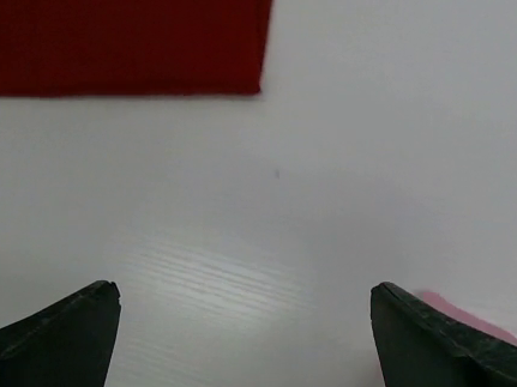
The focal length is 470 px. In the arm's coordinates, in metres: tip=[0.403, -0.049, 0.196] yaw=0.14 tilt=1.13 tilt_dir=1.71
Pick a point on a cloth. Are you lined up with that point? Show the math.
Cloth: at (48, 22)
Going straight down, the gripper lands at: (254, 326)
Error right in the image ≈ -0.152 m
Error up in the image ≈ 0.220 m
Image right, in the arm's axes = (cos(yaw), sin(yaw)) = (cos(0.14), sin(0.14)) = (0.990, 0.140)
Image up, in the arm's axes = (-sin(yaw), cos(yaw)) = (-0.140, 0.990)
Move = error right · image right + error up · image up = -0.152 · (0.990, 0.140) + 0.220 · (-0.140, 0.990) = (-0.181, 0.197) m
Target = tip + move = (0.403, -0.049) + (-0.181, 0.197) = (0.222, 0.148) m
Distance to move = √((-0.181)² + 0.197²) = 0.268 m
Lined up (within 0.02 m)? 0.268 ≥ 0.02, so no
